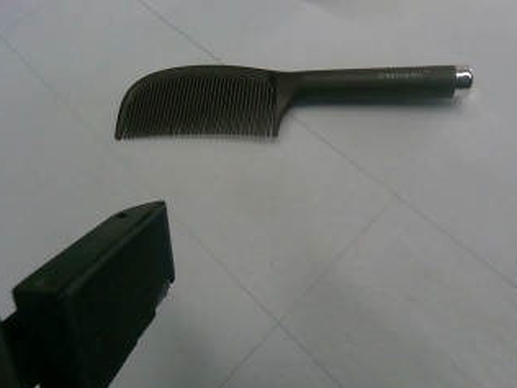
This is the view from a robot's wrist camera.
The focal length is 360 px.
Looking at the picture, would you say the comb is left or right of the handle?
left
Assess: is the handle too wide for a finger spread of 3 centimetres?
no
